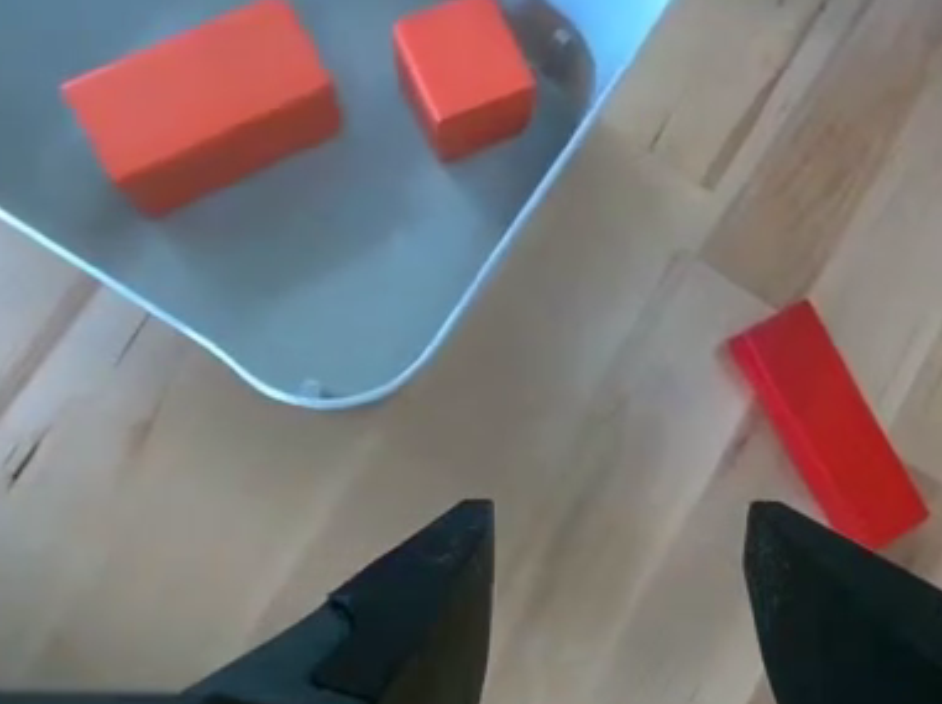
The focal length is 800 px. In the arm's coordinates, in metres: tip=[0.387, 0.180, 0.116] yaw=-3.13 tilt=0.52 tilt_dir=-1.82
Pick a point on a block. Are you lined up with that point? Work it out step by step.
Block: at (213, 102)
Going straight down, the gripper lands at: (536, 535)
Gap right in the image ≈ -0.086 m
Gap up in the image ≈ 0.108 m
Image right, in the arm's axes = (cos(yaw), sin(yaw)) = (cos(-3.13), sin(-3.13)) = (-1.000, -0.012)
Image up, in the arm's axes = (-sin(yaw), cos(yaw)) = (0.012, -1.000)
Move = gap right · image right + gap up · image up = -0.086 · (-1.000, -0.012) + 0.108 · (0.012, -1.000) = (0.087, -0.107) m
Goal = tip + move = (0.387, 0.180) + (0.087, -0.107) = (0.474, 0.073) m
Length of the move = √(0.087² + (-0.107)²) = 0.138 m
Lined up (within 0.02 m)? 0.138 ≥ 0.02, so no
